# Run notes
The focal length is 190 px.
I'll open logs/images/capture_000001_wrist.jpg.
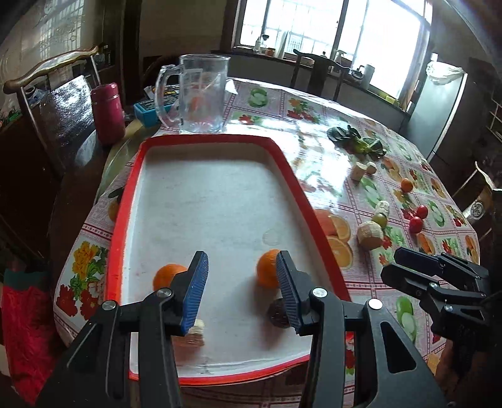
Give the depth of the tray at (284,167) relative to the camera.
26.9 cm.
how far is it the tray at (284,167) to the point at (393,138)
53.5 cm.
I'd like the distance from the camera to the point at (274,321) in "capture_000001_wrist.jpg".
13.7 cm.
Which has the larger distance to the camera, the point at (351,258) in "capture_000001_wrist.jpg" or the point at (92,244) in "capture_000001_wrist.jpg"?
The point at (351,258) in "capture_000001_wrist.jpg".
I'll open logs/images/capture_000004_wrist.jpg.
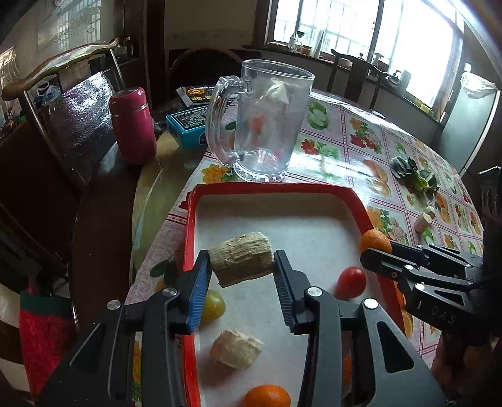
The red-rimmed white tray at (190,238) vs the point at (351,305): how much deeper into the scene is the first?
10.6 cm.
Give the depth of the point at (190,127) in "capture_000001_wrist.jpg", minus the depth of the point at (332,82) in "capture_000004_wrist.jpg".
-78.1 cm.
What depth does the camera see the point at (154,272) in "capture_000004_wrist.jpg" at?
17.2 cm.
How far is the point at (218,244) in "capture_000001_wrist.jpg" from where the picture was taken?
19.6 cm.
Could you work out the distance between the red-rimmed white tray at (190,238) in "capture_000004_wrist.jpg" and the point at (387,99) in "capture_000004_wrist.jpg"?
172.0 cm.
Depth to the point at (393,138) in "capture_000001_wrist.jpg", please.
48.0 cm.
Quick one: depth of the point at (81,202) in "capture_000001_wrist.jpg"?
23.7 cm.
